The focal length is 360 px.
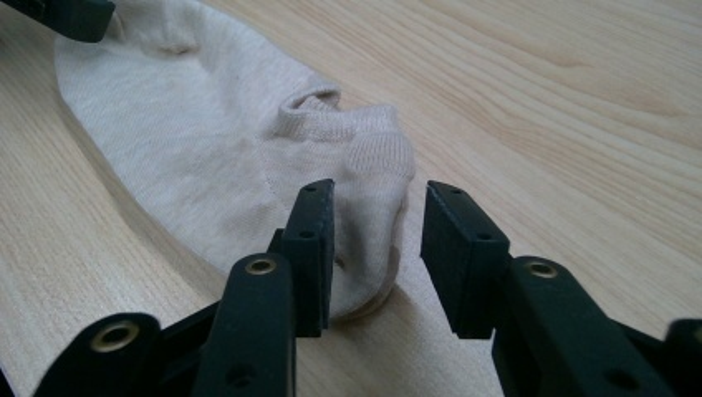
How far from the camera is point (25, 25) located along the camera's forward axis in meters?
0.188

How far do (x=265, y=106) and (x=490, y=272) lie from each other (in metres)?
0.097

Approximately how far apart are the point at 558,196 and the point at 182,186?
0.470 ft

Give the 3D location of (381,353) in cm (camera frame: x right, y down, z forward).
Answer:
(1.0, 4.8, 11.0)

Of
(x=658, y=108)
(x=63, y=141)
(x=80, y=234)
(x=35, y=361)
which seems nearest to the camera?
(x=35, y=361)

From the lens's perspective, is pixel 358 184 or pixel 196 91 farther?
pixel 196 91

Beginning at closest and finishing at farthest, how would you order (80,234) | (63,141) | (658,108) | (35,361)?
(35,361), (80,234), (63,141), (658,108)

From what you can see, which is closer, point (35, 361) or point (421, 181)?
point (35, 361)

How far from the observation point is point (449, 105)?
170 mm

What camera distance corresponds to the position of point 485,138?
159 mm

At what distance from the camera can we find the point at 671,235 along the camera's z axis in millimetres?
136

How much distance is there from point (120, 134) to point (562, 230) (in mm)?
170

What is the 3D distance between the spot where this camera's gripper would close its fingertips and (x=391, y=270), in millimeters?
19

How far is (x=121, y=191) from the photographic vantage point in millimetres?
137

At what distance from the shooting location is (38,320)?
110mm

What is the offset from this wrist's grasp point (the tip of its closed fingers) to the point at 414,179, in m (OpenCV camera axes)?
(0.017, -0.014, 0.033)

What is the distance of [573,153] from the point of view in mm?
157

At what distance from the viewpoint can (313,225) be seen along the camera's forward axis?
0.244 feet

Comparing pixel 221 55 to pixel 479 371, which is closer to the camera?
pixel 479 371

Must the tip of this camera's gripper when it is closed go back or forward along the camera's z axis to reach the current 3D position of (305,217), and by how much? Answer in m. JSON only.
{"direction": "back", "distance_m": 0.035}

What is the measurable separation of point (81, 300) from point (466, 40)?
0.210 m

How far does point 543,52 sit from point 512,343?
0.612 feet

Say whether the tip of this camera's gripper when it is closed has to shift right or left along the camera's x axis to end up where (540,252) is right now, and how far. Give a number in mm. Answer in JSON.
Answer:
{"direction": "right", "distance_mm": 60}

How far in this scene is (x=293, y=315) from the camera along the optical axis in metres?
0.063

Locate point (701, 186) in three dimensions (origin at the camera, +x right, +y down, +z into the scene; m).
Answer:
(0.146, -0.005, 0.150)

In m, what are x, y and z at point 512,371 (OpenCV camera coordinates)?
(0.029, 0.031, 0.063)

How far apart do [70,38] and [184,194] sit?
4.13 inches
